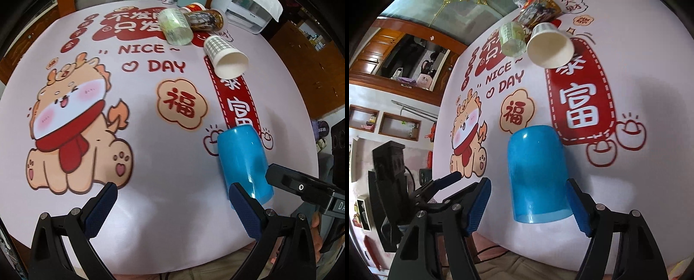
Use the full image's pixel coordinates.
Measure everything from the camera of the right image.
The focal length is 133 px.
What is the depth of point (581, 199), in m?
0.082
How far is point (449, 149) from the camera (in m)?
0.403
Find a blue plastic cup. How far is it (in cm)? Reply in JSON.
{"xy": [537, 172], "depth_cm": 12.3}
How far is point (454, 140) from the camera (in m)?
0.384
